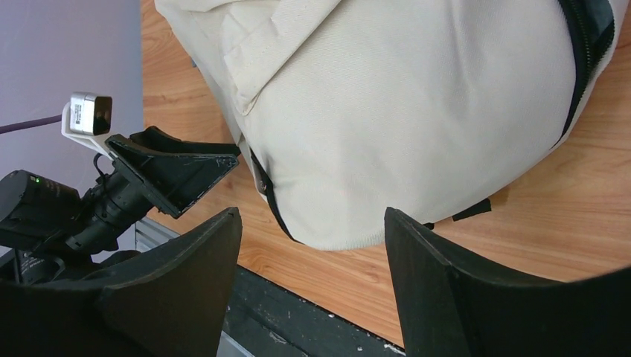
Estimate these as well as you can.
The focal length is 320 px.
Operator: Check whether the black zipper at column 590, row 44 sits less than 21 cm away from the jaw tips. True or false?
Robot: True
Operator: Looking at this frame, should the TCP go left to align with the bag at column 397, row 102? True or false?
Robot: False
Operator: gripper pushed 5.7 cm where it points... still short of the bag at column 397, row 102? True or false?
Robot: True
